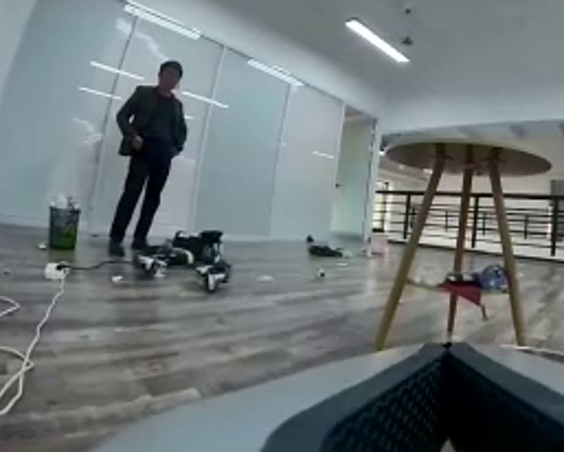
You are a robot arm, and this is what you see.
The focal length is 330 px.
(1) Estimate the distance that separates the person near [150, 150] and the spot at [521, 71]. Round it.
Solution: about 17 ft
(2) How far off is the spot at [317, 82] from whoever took this picture? Round it.
Solution: about 17 ft
(3) From where this photo was taken, how far away is the person near [150, 150]? Round it.
Solution: about 10 ft
(4) If I'm looking through this camera, how far away is the spot at [477, 257]? Round it.
Solution: about 13 ft
(5) Does the spot at [521, 71] fall at a range of less than 20 ft from the camera?
Solution: yes
(6) I need to know: is the spot at [464, 209] over 6 ft from the camera?
Solution: no
